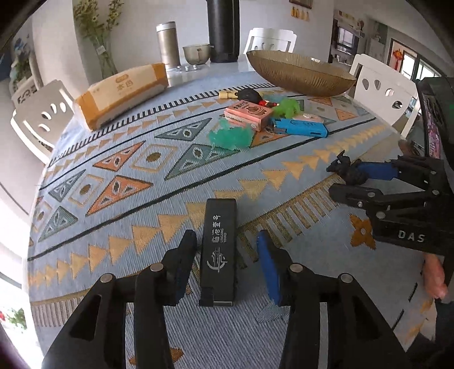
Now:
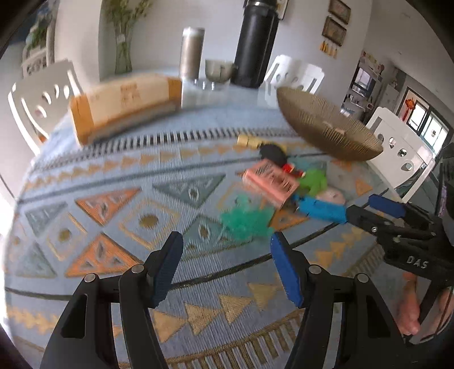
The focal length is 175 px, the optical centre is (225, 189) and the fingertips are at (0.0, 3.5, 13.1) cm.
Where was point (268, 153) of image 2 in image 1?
[243, 96]
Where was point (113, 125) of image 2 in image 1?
[115, 109]
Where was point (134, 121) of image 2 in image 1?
[132, 102]
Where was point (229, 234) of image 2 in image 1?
[218, 150]
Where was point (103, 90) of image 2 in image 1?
[101, 84]
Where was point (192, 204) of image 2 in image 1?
[186, 139]
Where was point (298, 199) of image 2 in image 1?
[274, 120]
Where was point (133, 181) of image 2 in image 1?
[138, 138]
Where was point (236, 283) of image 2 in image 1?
[228, 181]
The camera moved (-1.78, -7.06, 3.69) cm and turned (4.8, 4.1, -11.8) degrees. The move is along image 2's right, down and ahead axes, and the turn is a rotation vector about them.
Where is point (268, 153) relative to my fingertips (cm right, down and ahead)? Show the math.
Match in image 1: (243, 96)
Lens distortion: too large to triangulate
Depth by eye ~ 22.2 cm
Right of the camera ~ 5.6 cm
Down from the camera ~ -4.8 cm
From the fingertips = (right, down, depth) - fingertips = (5.6, -4.8, 22.2) - (0.0, 3.5, 13.1) = (5.6, -8.3, 9.1) cm
Between the fingers? no
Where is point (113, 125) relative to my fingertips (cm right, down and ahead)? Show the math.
Match in image 1: (115, 109)
Lens distortion: too large to triangulate
Depth by eye ~ 21.6 cm
Right of the camera ~ -17.2 cm
Down from the camera ~ -9.9 cm
From the fingertips = (right, down, depth) - fingertips = (-17.2, -9.9, 21.6) - (0.0, 3.5, 13.1) = (-17.2, -13.4, 8.5) cm
Between the fingers? no
